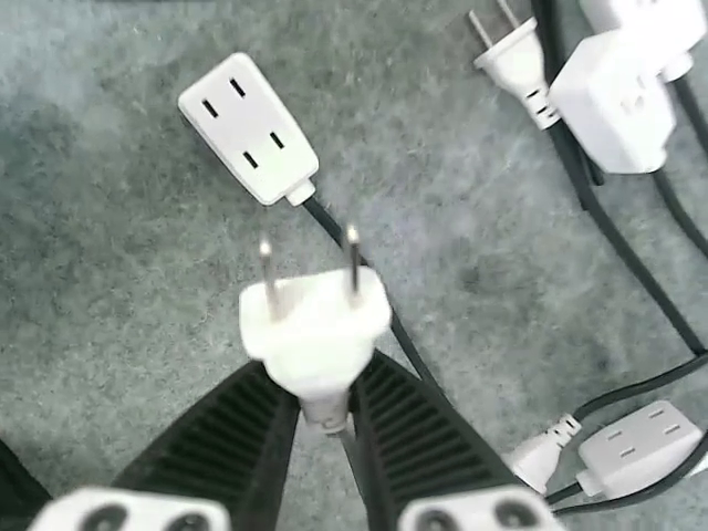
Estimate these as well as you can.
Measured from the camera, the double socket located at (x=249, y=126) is 17 centimeters away.
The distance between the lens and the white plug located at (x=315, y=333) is 11 centimeters.
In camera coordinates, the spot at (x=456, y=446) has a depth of 9 centimeters.
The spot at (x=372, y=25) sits 19 centimeters from the camera.
